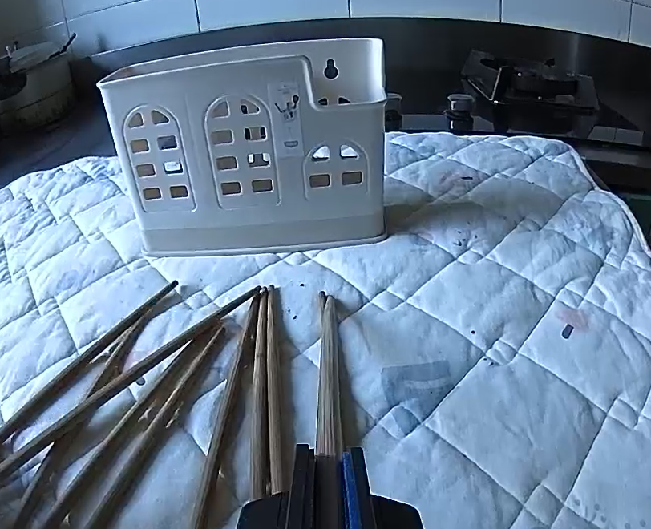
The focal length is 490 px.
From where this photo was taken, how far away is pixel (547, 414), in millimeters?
223 mm
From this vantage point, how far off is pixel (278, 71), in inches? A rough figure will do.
12 in
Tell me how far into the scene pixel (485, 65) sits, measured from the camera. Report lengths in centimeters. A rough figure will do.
81 cm
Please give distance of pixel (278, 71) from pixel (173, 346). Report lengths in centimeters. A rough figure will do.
18 cm
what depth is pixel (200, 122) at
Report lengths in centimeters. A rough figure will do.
31 cm
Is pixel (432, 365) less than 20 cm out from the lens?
No
